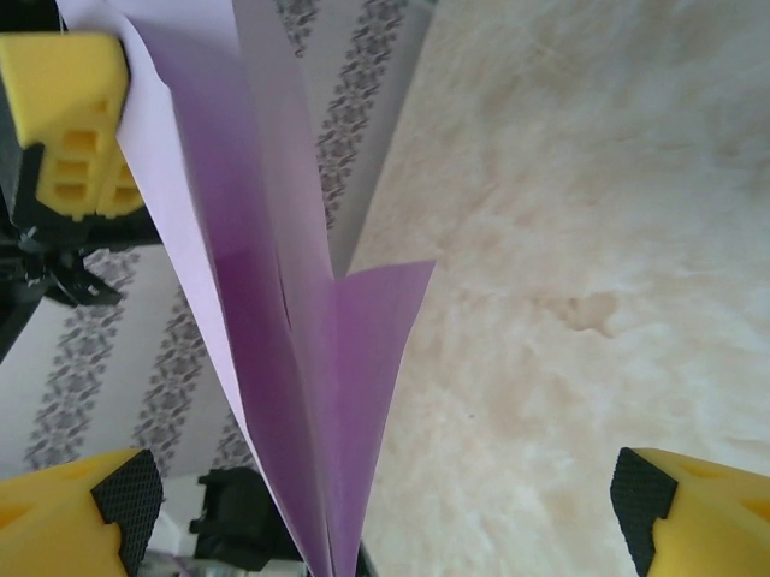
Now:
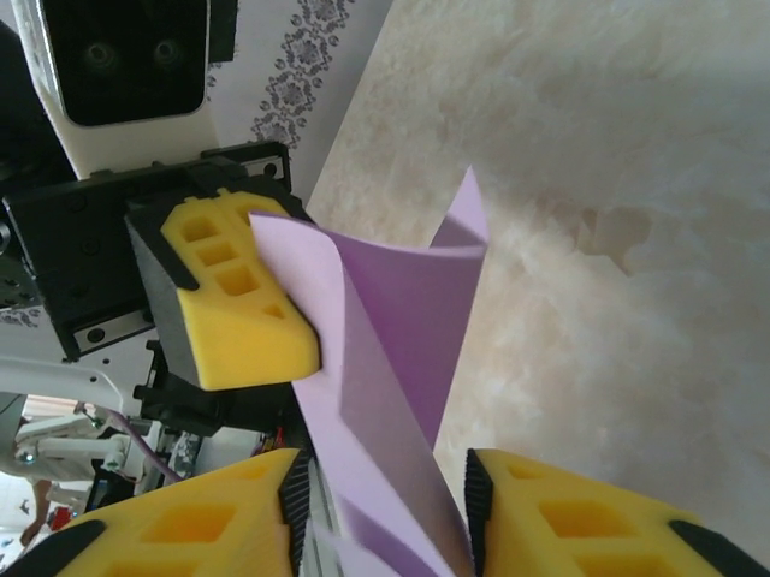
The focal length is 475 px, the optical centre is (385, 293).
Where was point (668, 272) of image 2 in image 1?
[638, 329]
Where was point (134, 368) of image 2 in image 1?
[190, 503]
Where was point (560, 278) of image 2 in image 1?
[562, 352]
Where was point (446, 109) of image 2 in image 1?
[444, 245]
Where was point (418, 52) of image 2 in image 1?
[410, 206]
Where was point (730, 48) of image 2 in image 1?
[637, 181]
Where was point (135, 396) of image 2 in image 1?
[191, 530]
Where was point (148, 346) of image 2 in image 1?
[202, 481]
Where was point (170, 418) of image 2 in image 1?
[223, 552]
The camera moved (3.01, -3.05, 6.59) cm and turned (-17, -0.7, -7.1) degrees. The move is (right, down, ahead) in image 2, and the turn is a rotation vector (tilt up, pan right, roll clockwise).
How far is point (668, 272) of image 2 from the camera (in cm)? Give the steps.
In image 1: (638, 329)
Lens distortion: small
Corrected for the turn = (638, 329) rotated by (17, 0.7, 7.1) degrees = (651, 219)
Disparity in y = 219 - 272 = -53 px
Pixels from centre = 219 - 293 = -74 px
Depth = (focal length * move down - pixels from centre * move ahead) / disparity = (475 * (-3.05) - (-74) * 6.59) / (-53) = (-1448.75 - (-487.66)) / (-53) = -961.09 / (-53) = 18.1 cm
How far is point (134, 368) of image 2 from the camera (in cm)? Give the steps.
In image 1: (190, 503)
Lens distortion: small
Corrected for the turn = (190, 503) rotated by (17, 0.7, 7.1) degrees = (196, 327)
Disparity in x = 196 - 134 = 62 px
Pixels from centre = 196 - 385 = -189 px
Depth = (focal length * move right - pixels from centre * move ahead) / disparity = (475 * 3.01 - (-189) * 6.59) / 62 = (1429.75 - (-1245.51)) / 62 = 2675.26 / 62 = 43.1 cm
